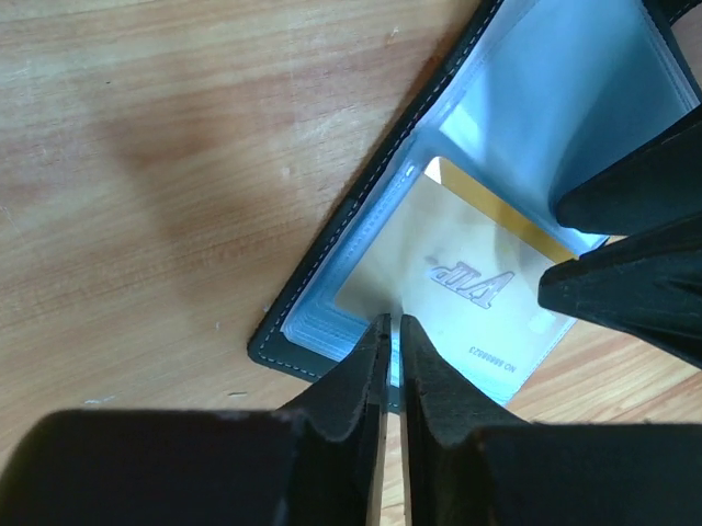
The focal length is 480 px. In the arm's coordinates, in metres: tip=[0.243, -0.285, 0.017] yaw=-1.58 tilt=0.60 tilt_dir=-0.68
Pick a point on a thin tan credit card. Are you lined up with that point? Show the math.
Thin tan credit card: pixel (449, 271)
Spot straight below the gripper: (381, 307)
Error right in the image: about 0.019 m
Error up in the image: about 0.015 m
Image right, in the arm's axes = (cos(yaw), sin(yaw)) = (cos(-1.58), sin(-1.58)) = (-0.009, -1.000)
Image up, in the arm's axes = (-sin(yaw), cos(yaw)) = (1.000, -0.009)
Move = error right * image right + error up * image up = 0.019 * (-0.009, -1.000) + 0.015 * (1.000, -0.009) = (0.015, -0.019) m
Target = tip + move = (0.243, -0.285) + (0.015, -0.019) = (0.258, -0.304) m
Distance to move = sqrt(0.015^2 + (-0.019)^2) = 0.024 m
Lined up (within 0.02 m)? 0.024 >= 0.02, so no
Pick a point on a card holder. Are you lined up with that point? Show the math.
Card holder: pixel (562, 82)
Spot straight below the gripper: (381, 307)
Error right in the image: about 0.054 m
Error up in the image: about 0.071 m
Image right, in the arm's axes = (cos(yaw), sin(yaw)) = (cos(-1.58), sin(-1.58)) = (-0.009, -1.000)
Image up, in the arm's axes = (-sin(yaw), cos(yaw)) = (1.000, -0.009)
Move = error right * image right + error up * image up = 0.054 * (-0.009, -1.000) + 0.071 * (1.000, -0.009) = (0.071, -0.055) m
Target = tip + move = (0.243, -0.285) + (0.071, -0.055) = (0.314, -0.340) m
Distance to move = sqrt(0.071^2 + (-0.055)^2) = 0.090 m
Lined up (within 0.02 m)? 0.090 >= 0.02, so no
